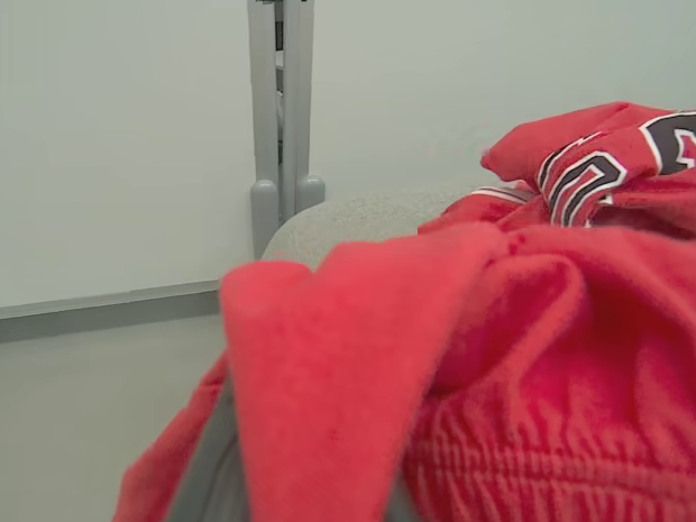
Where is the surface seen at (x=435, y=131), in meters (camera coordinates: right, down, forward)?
(0.119, -0.176, 0.776)

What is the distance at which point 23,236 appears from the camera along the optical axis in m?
0.668

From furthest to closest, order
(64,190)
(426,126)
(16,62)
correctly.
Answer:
(426,126), (64,190), (16,62)

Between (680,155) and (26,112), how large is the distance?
630mm

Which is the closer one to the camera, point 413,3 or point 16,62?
point 16,62

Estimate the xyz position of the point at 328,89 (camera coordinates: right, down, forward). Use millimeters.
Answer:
(-24, -217, 700)

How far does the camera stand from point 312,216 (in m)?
0.469

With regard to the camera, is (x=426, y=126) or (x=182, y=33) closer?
(x=182, y=33)

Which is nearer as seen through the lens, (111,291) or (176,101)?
(176,101)

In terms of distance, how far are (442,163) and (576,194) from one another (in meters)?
0.548

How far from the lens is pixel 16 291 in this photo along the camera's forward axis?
702mm

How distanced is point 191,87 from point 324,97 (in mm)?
169

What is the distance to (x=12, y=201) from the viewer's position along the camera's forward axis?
641 millimetres

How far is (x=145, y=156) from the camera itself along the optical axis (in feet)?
2.193

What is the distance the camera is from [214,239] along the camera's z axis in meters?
0.762

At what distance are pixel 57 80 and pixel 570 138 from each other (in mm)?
548

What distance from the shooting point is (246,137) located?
700mm

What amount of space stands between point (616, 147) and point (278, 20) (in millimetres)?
495

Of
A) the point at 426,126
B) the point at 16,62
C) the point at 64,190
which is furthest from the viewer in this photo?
the point at 426,126

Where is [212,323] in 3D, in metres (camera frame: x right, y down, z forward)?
(-0.207, 0.098, 0.826)

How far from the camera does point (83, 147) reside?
25.10 inches

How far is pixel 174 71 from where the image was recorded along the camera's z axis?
2.064 ft

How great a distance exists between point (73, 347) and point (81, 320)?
0.044 m
